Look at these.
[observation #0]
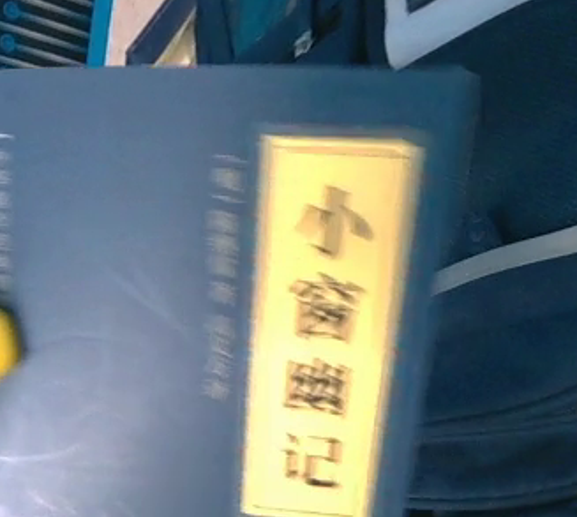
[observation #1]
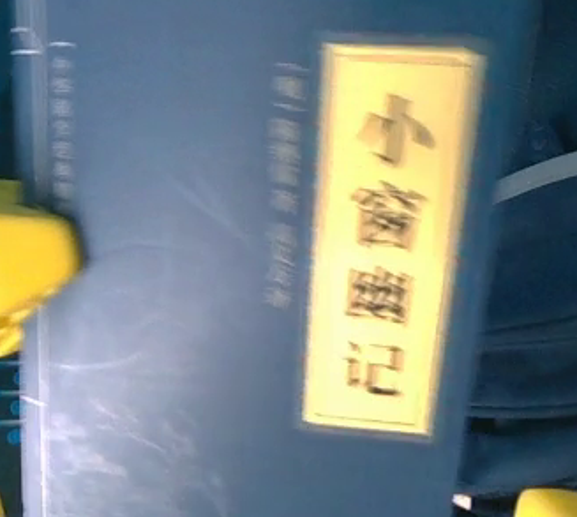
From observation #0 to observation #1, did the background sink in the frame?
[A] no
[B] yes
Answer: [A] no
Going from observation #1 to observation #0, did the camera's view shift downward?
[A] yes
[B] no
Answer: [B] no
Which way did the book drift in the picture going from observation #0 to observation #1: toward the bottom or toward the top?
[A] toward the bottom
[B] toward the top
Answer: [B] toward the top
